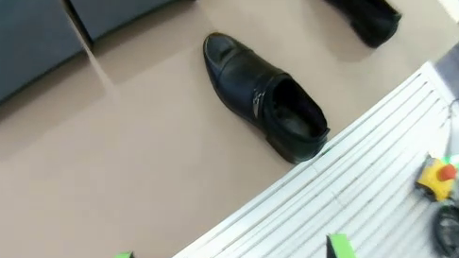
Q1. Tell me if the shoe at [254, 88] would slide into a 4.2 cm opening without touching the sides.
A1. Nope

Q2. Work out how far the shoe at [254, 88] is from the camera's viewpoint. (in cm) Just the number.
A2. 51.6

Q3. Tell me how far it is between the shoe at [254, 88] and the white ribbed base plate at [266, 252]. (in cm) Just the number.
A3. 33.0

